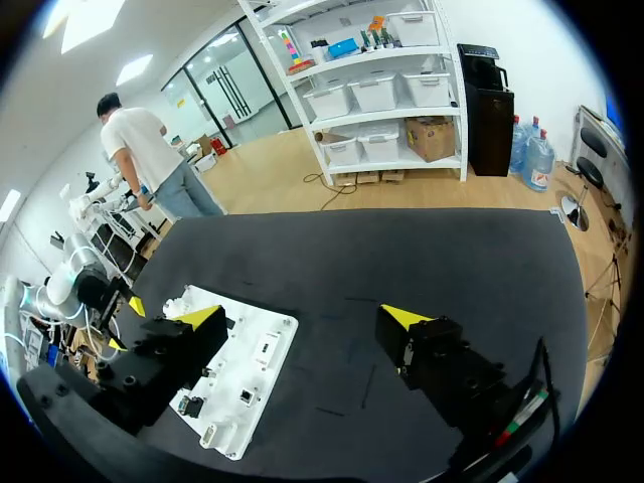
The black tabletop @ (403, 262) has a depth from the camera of 11.4 inches.
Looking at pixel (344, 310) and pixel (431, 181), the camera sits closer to pixel (344, 310).
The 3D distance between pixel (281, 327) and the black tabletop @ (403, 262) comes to 7.9 inches.
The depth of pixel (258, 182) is 86.8 inches.
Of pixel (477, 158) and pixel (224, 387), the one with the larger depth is pixel (477, 158).
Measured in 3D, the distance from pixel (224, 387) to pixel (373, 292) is 10.5 inches.
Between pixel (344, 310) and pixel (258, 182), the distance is 83.9 inches.
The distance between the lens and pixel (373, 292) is 11.0 inches.
